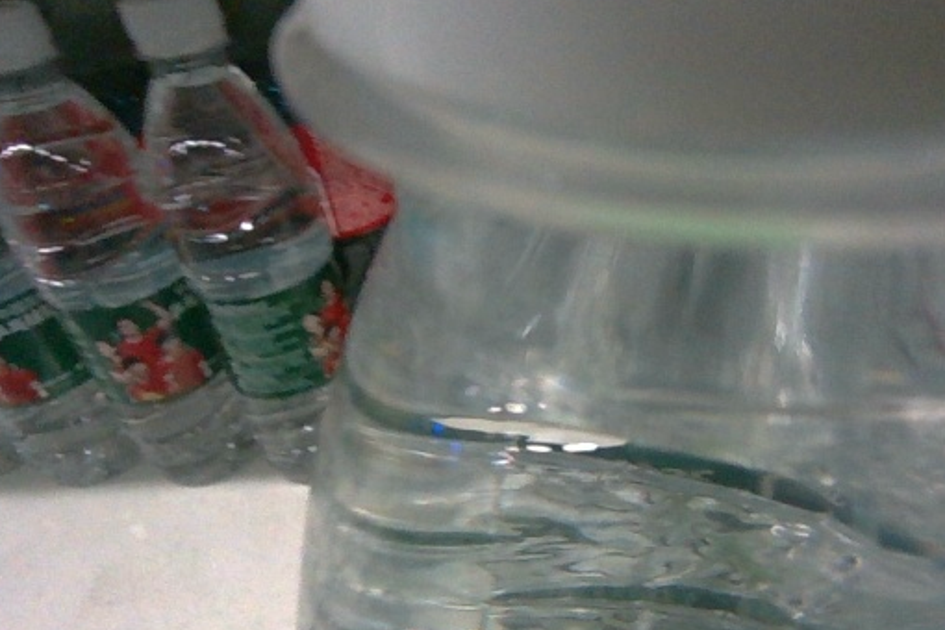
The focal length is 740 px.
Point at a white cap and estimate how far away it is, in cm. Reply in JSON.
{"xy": [171, 23], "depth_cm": 25.8}
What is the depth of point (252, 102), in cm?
28.5
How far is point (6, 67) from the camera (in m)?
0.268
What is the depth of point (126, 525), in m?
0.369
